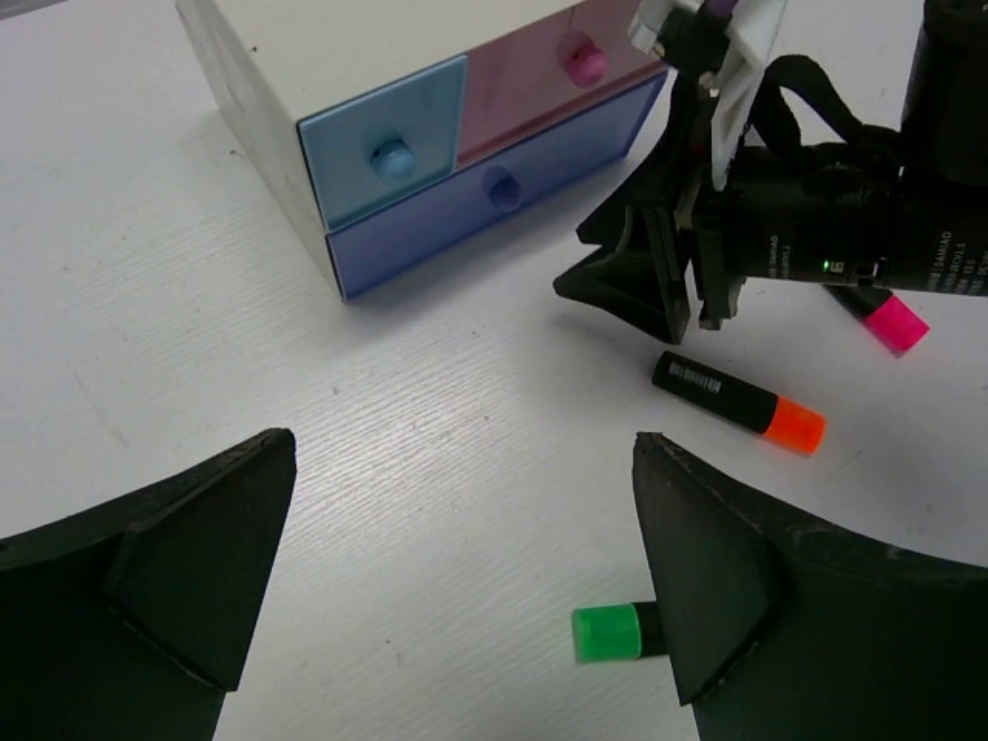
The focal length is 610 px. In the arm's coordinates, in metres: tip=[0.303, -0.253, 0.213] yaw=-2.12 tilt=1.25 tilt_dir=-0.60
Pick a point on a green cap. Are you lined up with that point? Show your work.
Green cap: at (610, 633)
Where the gripper would land if it went straight down: (426, 533)
Gap right in the image ~ 0.096 m
Gap up in the image ~ -0.051 m
Image right, in the arm's axes = (cos(yaw), sin(yaw)) = (cos(-2.12), sin(-2.12)) = (-0.522, -0.853)
Image up, in the arm's axes = (-sin(yaw), cos(yaw)) = (0.853, -0.522)
Move = gap right * image right + gap up * image up = 0.096 * (-0.522, -0.853) + (-0.051) * (0.853, -0.522) = (-0.094, -0.055) m
Goal = tip + move = (0.303, -0.253) + (-0.094, -0.055) = (0.209, -0.308) m
Length of the move = sqrt((-0.094)**2 + (-0.055)**2) = 0.109 m
Lined up (within 0.02 m)? 0.109 >= 0.02, so no
